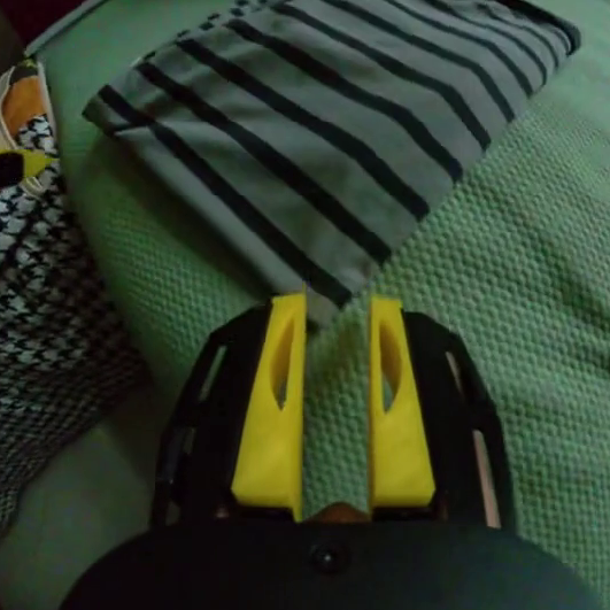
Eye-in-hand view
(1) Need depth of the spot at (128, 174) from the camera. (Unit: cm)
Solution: about 25.6 cm
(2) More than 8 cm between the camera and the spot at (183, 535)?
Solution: no
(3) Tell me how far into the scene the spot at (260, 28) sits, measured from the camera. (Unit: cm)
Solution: about 22.0 cm
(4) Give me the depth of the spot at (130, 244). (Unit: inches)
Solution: about 9.6 in
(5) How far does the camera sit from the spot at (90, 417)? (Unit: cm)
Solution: about 70.8 cm
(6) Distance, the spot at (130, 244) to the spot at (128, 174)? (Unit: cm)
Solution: about 6.9 cm
